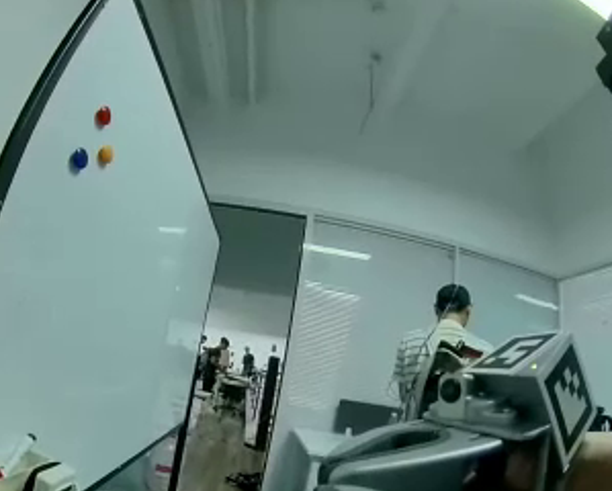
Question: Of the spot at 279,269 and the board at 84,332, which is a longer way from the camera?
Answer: The spot at 279,269.

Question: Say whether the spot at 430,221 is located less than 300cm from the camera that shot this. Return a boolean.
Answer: True

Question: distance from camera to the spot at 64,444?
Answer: Around 29cm.

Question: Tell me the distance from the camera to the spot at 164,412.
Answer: Around 78cm.

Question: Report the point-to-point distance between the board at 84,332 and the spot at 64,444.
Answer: Around 18cm.

